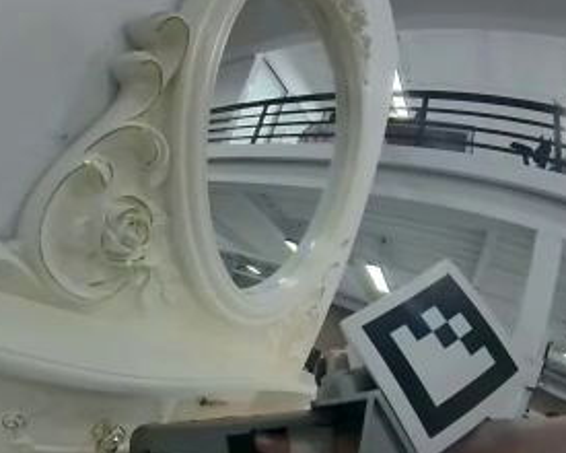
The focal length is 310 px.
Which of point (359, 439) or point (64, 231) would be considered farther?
point (64, 231)

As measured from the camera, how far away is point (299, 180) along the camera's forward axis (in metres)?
3.819

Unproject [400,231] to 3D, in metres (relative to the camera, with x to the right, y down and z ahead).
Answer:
(1.395, 0.030, 3.974)

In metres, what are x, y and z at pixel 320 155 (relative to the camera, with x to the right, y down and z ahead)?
(0.420, -0.780, 3.710)

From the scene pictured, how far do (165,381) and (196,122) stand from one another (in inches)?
10.61

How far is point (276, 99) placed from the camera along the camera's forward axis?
15.010 feet

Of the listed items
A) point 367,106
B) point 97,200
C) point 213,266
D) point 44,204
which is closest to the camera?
point 44,204

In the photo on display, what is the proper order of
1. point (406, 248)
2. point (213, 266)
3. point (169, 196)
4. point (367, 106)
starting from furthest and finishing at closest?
point (406, 248)
point (367, 106)
point (213, 266)
point (169, 196)

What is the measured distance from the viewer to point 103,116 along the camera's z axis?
10.84 inches

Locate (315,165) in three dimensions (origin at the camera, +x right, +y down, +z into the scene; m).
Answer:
(0.378, -0.680, 3.778)

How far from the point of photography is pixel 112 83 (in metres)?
0.295

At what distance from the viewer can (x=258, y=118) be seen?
4554 millimetres

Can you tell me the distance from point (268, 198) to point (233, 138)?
0.980m

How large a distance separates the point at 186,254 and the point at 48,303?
0.172 m

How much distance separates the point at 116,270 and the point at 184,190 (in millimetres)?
117

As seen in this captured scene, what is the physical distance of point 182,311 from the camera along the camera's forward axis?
37.6cm

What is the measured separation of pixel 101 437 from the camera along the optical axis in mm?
154

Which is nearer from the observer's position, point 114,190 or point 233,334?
point 114,190

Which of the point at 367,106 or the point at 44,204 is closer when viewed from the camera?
the point at 44,204

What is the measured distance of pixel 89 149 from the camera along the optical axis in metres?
0.245

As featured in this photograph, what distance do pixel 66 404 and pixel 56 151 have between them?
9.33 inches

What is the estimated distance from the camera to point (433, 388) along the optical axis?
0.113 metres

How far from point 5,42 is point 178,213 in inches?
9.64
